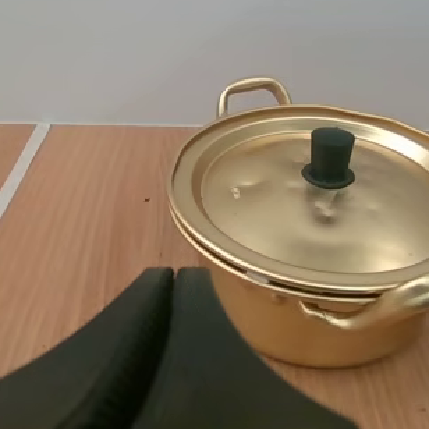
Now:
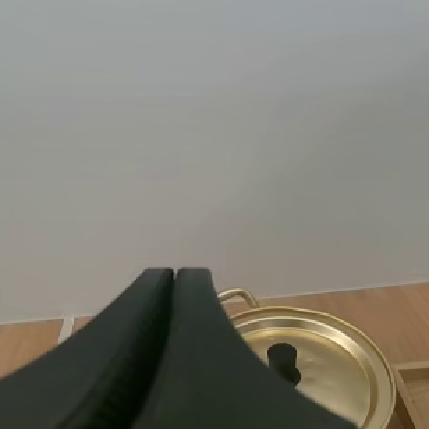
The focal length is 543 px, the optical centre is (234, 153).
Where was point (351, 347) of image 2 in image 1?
[427, 161]
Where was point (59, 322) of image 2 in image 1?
[29, 127]
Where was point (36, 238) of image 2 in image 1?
[5, 7]
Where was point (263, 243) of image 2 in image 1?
[301, 50]
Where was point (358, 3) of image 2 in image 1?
out of view
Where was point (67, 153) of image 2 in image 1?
out of view
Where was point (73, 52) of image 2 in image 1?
out of view
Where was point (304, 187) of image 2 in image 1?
out of view
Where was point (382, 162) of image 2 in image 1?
out of view
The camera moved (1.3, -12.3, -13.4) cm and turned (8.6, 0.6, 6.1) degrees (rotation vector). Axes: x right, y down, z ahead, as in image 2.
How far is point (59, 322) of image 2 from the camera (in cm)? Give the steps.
Match in image 1: (29, 127)
Lens distortion: small
Without the rotation = (29, 127) rotated by (-8.6, -0.6, -6.1) degrees = (24, 231)
Parallax in y = 231 − 322 = -91 px
Pixels from centre = 231 − 153 = 78 px
Depth = (focal length × move down − pixels from centre × move ahead) ÷ parallax = (543 × (-12.3) − 78 × (-13.4)) ÷ (-91) = (-6678.9 − (-1045.2)) ÷ (-91) = -5633.7 ÷ (-91) = 61.9 cm
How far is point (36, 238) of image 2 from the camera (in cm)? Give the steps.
Match in image 1: (5, 7)
Lens distortion: small
Without the rotation = (5, 7) rotated by (-8.6, -0.6, -6.1) degrees = (-6, 116)
Parallax in y = 116 − 238 = -122 px
Pixels from centre = 116 − 153 = -37 px
Depth = (focal length × move down − pixels from centre × move ahead) ÷ parallax = (543 × (-12.3) − (-37) × (-13.4)) ÷ (-122) = (-6678.9 − 495.8) ÷ (-122) = -7174.7 ÷ (-122) = 58.8 cm
